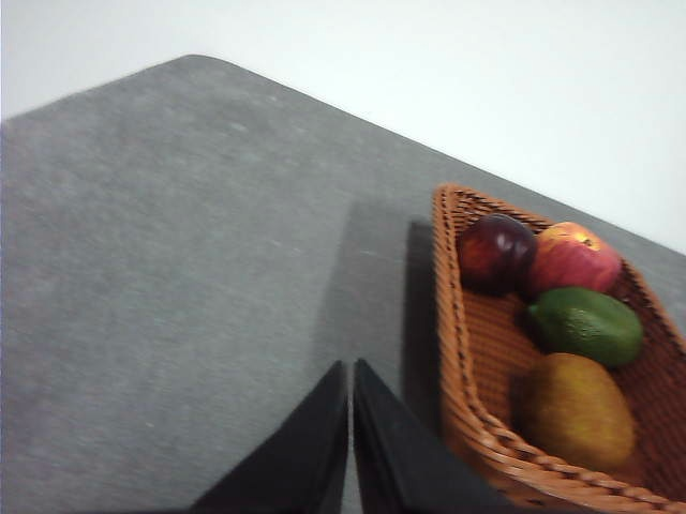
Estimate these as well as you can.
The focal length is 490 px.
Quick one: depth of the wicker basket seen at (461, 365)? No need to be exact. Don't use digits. twenty-four centimetres
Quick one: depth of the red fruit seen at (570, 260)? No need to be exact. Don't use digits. thirty-eight centimetres
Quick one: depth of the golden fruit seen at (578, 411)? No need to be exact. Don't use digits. twenty-six centimetres
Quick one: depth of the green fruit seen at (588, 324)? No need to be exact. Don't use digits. thirty-four centimetres
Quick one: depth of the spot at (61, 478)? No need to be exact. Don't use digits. nineteen centimetres
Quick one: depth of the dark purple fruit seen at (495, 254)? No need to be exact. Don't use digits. thirty-seven centimetres
